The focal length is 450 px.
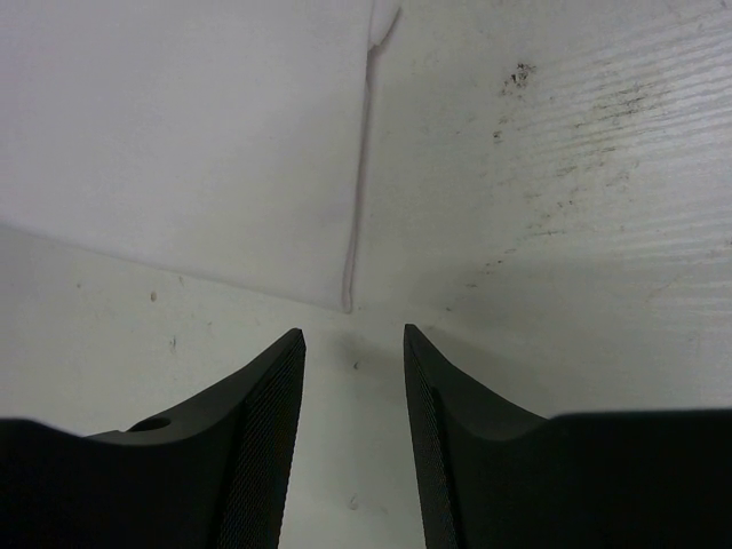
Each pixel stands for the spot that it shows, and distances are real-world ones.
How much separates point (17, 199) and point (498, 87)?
308 millimetres

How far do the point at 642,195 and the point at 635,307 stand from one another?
0.032 m

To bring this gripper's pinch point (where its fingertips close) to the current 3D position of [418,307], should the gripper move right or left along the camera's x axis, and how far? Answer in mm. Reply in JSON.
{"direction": "right", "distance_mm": 23}

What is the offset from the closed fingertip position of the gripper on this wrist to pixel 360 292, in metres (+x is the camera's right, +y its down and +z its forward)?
(0.002, -0.014, 0.024)

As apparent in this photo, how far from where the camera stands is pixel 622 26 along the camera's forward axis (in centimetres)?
12.3

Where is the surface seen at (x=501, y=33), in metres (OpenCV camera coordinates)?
(0.041, -0.076, 0.138)

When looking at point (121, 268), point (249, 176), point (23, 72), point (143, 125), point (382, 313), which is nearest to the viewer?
point (382, 313)

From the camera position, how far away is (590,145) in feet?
0.427

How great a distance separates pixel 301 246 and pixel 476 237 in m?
0.072

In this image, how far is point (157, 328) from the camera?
0.773ft

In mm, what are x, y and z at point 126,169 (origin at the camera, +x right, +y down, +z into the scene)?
(-126, -57, 232)

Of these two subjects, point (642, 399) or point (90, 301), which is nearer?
point (642, 399)

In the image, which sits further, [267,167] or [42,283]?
[42,283]

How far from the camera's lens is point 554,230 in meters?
0.138

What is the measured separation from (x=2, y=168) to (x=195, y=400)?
30.9 centimetres

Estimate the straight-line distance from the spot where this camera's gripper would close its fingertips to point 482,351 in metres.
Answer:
0.044

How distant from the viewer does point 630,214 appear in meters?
0.128

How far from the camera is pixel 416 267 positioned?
16.1cm

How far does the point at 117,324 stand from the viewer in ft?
0.829

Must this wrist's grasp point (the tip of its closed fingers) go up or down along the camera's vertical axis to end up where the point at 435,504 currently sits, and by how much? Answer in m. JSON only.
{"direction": "down", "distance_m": 0.021}

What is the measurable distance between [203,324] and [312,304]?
0.068 m

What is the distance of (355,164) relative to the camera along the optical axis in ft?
0.551

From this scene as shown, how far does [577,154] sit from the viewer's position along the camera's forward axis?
5.21 inches

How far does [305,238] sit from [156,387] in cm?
13.2

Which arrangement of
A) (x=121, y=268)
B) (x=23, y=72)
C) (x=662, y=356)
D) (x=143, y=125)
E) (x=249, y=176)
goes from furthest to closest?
(x=23, y=72), (x=121, y=268), (x=143, y=125), (x=249, y=176), (x=662, y=356)

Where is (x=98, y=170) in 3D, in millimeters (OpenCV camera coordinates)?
(-147, -59, 243)

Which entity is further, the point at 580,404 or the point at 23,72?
the point at 23,72
